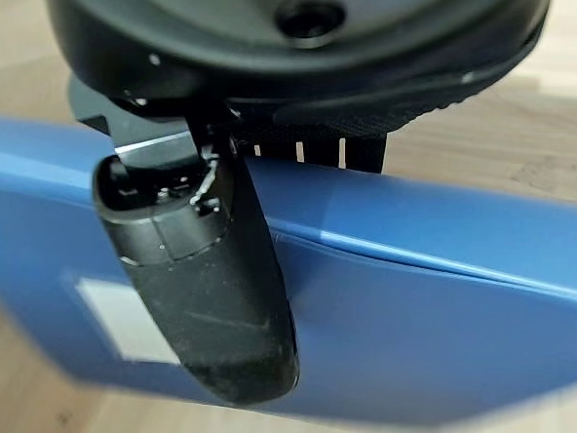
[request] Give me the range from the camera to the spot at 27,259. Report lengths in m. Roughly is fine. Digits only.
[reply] 0.12
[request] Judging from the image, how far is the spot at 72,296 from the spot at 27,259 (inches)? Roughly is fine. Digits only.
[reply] 1
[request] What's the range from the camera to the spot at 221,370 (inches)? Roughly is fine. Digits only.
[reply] 3
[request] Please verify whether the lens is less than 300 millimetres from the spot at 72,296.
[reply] Yes
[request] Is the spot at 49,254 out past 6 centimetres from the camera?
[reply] Yes
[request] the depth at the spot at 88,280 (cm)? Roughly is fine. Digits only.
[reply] 12
